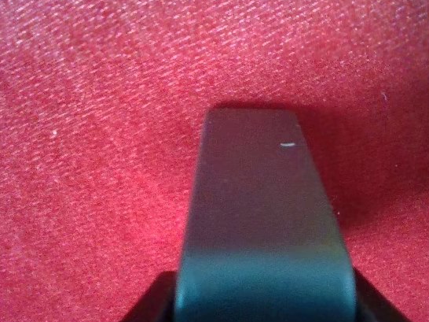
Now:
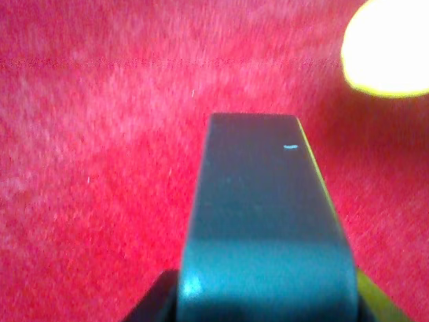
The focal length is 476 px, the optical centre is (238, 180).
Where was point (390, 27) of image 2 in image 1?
out of view
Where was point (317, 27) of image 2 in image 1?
out of view
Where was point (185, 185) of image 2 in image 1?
[86, 156]
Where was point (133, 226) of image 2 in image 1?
[8, 227]
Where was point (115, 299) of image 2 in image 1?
out of view
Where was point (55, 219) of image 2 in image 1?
out of view
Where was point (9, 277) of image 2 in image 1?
out of view
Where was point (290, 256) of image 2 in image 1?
moved
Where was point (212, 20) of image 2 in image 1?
out of view
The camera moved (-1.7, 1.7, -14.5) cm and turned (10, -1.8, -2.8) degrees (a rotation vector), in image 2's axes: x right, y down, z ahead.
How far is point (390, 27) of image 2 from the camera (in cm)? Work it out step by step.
In image 1: out of view, so can't triangulate
Estimated depth ~ 25.0 cm
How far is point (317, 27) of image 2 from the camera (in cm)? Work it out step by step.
In image 1: out of view, so can't triangulate
Estimated depth ~ 29.8 cm
